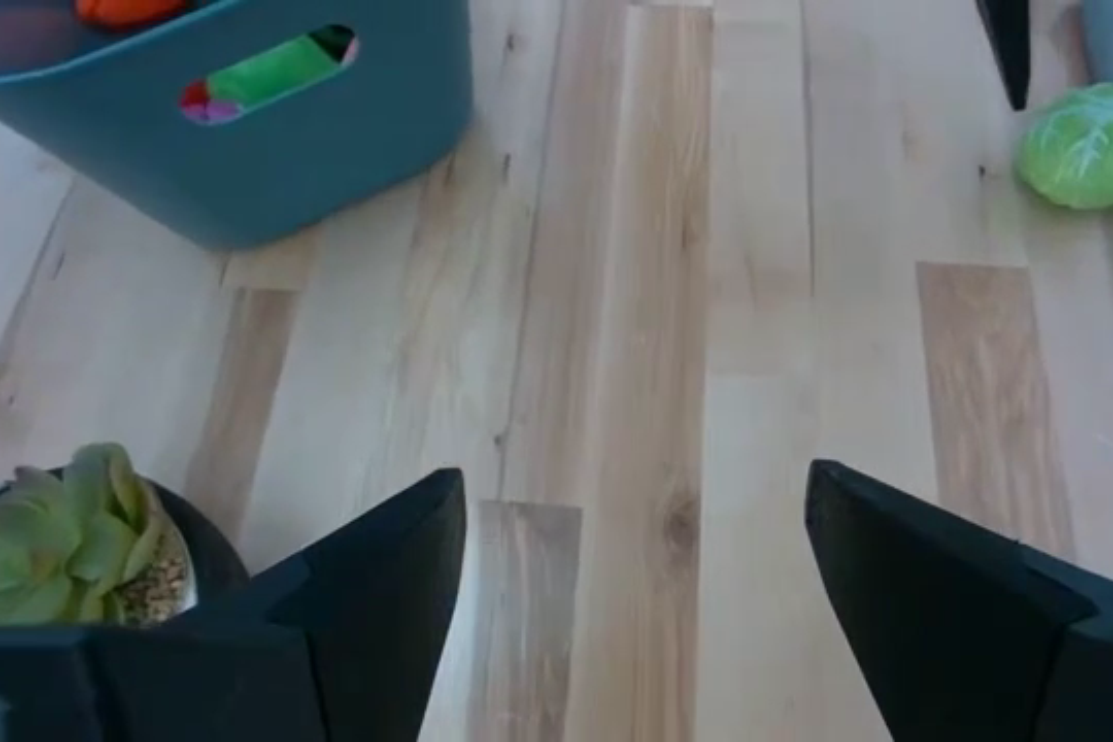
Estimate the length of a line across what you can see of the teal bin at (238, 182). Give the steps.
Real span ≈ 16.4 cm
Edges: (9, 124), (464, 124)
Apparent span = 464 - 9 = 455 px
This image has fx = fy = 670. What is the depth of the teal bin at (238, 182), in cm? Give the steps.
Depth = focal length · real span / apparent span = 670 · 16.4 / 455 = 24.1 cm
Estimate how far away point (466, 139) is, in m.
0.321
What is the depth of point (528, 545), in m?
0.249
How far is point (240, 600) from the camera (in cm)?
6.4
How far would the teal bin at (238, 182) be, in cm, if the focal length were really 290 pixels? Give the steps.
Depth = focal length · real span / apparent span = 290 · 16.4 / 455 = 10.5 cm
